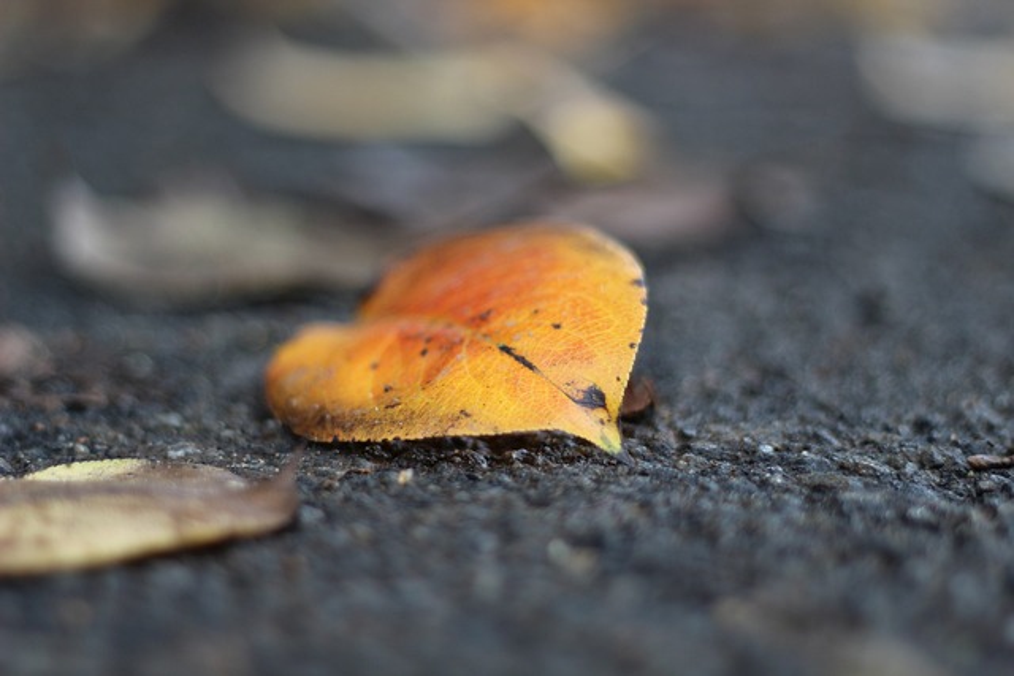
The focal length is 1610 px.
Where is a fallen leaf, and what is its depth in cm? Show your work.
Position in the image: (439, 102)
Edge pixels: (214, 76), (651, 127)
Span in pixels = √((651 − 214)² + (127 − 76)²) = 440 px
True span ≈ 11.1 cm
Depth = focal length × true span ÷ span in pixels = 1610 × 11.1 ÷ 440 = 40.6 cm
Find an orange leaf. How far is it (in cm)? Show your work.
Position in the image: (476, 344)
Edge pixels: (266, 391), (644, 303)
Span in pixels = √((644 − 266)² + (391 − 303)²) = 388 px
True span ≈ 5.1 cm
Depth = focal length × true span ÷ span in pixels = 1610 × 5.1 ÷ 388 = 21.2 cm
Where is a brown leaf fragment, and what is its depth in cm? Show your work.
Position in the image: (205, 244)
Edge pixels: (53, 238), (385, 254)
Span in pixels = √((385 − 53)² + (254 − 238)²) = 332 px
True span ≈ 6.1 cm
Depth = focal length × true span ÷ span in pixels = 1610 × 6.1 ÷ 332 = 29.6 cm
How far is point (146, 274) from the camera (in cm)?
28.2
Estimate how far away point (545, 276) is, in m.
0.215
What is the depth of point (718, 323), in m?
0.265
